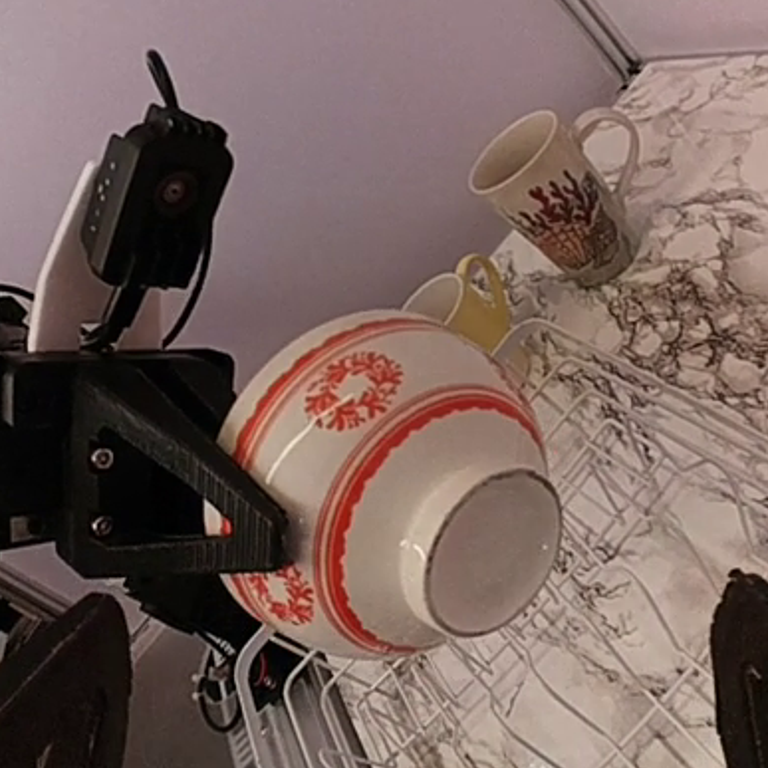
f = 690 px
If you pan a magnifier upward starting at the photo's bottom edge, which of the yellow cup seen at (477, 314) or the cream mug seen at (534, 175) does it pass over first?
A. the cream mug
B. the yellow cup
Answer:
B
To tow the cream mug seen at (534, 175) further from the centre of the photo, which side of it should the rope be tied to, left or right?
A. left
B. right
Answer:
B
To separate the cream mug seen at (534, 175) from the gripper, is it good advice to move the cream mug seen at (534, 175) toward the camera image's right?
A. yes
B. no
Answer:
A
